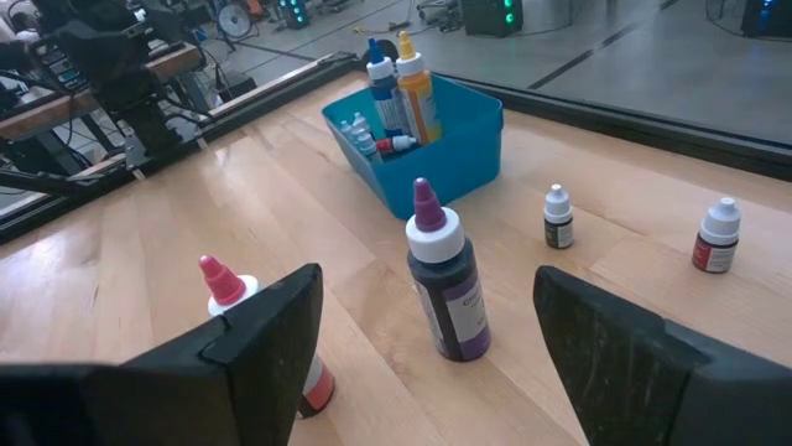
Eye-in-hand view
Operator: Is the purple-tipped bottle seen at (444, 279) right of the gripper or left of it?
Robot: Right
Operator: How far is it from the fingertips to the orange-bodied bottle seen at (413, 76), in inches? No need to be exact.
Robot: Around 13 in
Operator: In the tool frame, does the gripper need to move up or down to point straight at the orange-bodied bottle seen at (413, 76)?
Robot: Up
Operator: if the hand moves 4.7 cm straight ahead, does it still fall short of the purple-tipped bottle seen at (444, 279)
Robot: Yes
